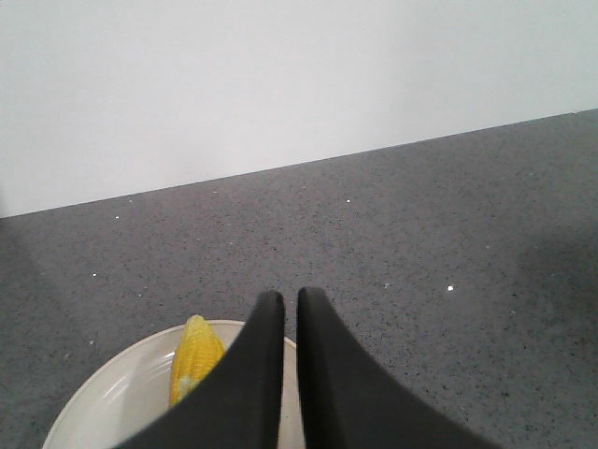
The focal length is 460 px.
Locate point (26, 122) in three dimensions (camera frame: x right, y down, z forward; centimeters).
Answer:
(-30.4, -9.7, 53.9)

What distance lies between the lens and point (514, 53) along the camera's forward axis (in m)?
0.65

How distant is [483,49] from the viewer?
2.078 ft

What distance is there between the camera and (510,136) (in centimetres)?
63.4

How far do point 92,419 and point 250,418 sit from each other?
12.46 inches

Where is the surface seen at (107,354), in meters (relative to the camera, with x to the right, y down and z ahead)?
(-0.155, 0.129, 0.399)

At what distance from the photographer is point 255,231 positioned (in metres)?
0.51

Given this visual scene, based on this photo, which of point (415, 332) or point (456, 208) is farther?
point (456, 208)

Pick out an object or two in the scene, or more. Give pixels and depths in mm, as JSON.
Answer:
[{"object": "beige plate", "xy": [113, 397], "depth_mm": 336}]

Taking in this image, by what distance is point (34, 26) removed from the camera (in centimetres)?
49.1

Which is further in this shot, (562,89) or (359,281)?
(562,89)

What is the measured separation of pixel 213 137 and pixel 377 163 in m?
0.22

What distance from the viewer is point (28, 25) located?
490 mm

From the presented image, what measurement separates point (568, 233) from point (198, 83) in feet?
1.44

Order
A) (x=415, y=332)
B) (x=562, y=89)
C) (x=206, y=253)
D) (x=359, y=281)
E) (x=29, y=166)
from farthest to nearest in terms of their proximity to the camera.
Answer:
(x=562, y=89)
(x=29, y=166)
(x=206, y=253)
(x=359, y=281)
(x=415, y=332)

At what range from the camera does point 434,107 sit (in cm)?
66.2

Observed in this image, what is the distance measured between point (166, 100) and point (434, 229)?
34.7 cm

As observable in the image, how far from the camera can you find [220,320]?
375mm
